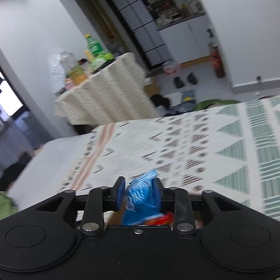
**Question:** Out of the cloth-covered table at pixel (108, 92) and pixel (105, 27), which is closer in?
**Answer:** cloth-covered table at pixel (108, 92)

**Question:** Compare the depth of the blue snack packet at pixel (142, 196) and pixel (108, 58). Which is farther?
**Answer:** pixel (108, 58)

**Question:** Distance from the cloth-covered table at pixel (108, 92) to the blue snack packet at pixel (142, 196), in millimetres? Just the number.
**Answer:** 743

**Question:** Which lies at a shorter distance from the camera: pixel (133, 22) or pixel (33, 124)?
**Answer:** pixel (33, 124)

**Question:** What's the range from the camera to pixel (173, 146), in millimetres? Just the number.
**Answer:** 456

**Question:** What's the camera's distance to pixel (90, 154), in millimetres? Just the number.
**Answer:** 661

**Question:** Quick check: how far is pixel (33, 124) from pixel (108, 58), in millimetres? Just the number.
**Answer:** 1824

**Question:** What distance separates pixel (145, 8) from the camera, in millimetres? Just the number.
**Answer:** 2222

